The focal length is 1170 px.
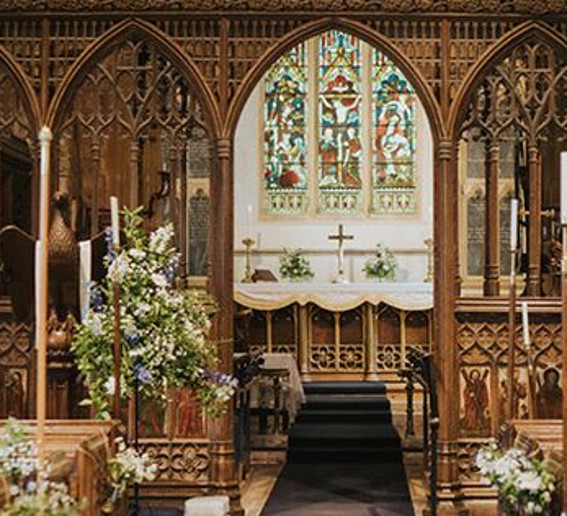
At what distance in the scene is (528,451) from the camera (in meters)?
4.40

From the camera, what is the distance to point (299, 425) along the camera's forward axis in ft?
34.2

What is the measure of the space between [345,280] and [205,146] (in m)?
2.64

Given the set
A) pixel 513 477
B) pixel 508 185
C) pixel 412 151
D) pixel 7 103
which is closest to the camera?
pixel 513 477

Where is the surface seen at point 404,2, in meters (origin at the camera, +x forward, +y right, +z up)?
(7.60, 0.79, 1.66)

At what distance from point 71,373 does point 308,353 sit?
593 cm

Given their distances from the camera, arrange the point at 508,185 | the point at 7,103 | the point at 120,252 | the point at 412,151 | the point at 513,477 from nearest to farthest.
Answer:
1. the point at 513,477
2. the point at 120,252
3. the point at 7,103
4. the point at 508,185
5. the point at 412,151

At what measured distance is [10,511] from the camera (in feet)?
10.7

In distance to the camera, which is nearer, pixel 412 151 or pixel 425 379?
pixel 425 379

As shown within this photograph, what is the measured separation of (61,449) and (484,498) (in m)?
3.87

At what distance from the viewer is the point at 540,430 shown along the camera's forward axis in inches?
191

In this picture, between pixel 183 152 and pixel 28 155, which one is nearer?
pixel 183 152

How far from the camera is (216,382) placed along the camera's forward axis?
7.00 m

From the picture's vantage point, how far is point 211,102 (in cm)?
766

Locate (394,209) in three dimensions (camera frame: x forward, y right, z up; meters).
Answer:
(17.14, 1.63, 0.71)

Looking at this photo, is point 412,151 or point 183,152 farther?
point 412,151

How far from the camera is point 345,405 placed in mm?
11173

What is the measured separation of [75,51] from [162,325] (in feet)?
7.72

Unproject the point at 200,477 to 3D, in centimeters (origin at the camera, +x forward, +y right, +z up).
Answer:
(744, -52, -139)

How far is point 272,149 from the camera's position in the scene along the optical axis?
57.5 ft

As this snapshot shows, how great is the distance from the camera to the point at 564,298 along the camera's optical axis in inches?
136

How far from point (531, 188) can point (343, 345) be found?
5521 mm

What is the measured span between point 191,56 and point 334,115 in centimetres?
1000
